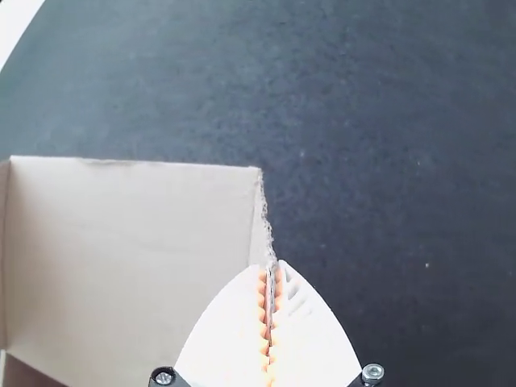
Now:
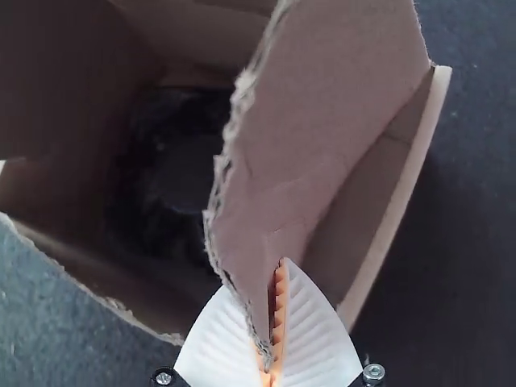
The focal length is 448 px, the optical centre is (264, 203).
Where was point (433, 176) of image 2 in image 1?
out of view
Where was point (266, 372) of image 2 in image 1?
moved
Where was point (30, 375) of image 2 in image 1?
out of view
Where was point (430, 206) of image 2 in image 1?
out of view
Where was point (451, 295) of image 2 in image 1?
out of view
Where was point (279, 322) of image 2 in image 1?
moved
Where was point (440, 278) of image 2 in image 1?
out of view
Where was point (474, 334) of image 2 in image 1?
out of view
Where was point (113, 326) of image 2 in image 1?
out of view
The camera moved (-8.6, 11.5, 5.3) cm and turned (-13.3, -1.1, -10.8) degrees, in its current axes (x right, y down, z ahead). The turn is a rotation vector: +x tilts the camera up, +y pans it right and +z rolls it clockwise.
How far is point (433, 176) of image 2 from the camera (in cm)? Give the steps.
Same point in image 1: out of view, so can't triangulate
Estimated depth ~ 21.9 cm
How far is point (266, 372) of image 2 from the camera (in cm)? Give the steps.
Same point in image 1: it moved, so can't triangulate
Estimated depth ~ 10.6 cm
